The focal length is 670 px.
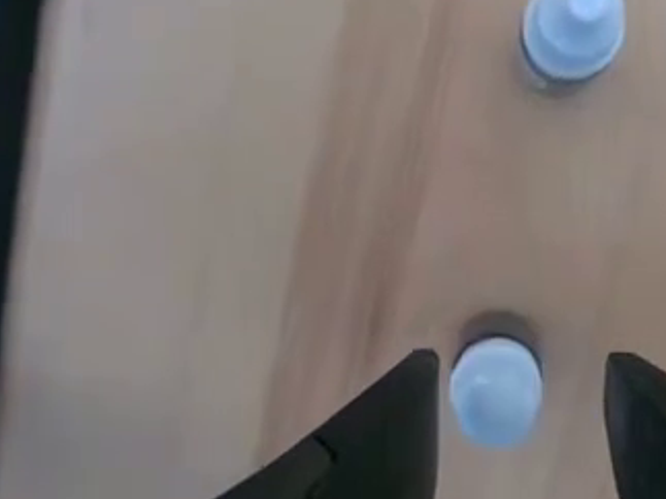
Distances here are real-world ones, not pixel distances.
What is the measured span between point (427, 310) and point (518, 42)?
0.196ft

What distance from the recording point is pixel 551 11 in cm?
10.4

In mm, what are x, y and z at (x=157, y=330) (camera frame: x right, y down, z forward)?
(-38, 19, 160)

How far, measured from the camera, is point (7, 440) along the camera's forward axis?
0.17 meters

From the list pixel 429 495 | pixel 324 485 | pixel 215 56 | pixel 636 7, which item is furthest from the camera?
pixel 215 56

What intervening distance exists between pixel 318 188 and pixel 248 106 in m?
0.02

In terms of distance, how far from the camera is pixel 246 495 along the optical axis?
6.2cm

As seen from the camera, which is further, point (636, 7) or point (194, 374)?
point (194, 374)

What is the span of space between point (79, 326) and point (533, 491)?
0.11 metres

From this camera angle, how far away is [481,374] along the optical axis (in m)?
0.12

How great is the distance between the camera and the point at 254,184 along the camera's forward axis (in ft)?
0.50

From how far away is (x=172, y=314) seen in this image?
0.16 metres

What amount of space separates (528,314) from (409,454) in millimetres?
78

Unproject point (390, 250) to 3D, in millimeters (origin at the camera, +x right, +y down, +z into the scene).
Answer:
(13, 0, 146)

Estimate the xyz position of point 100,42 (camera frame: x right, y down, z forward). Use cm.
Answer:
(-4.8, -4.4, 15.6)

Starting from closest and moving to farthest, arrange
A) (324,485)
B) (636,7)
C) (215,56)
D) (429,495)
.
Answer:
(324,485) < (429,495) < (636,7) < (215,56)

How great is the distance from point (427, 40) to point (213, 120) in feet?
0.16

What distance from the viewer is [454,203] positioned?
0.14m

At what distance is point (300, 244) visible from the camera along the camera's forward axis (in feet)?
0.49

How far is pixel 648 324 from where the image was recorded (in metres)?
0.13

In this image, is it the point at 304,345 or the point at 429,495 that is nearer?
the point at 429,495

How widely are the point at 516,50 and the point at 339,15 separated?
0.124 ft

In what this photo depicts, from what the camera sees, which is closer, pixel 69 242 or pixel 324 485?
pixel 324 485
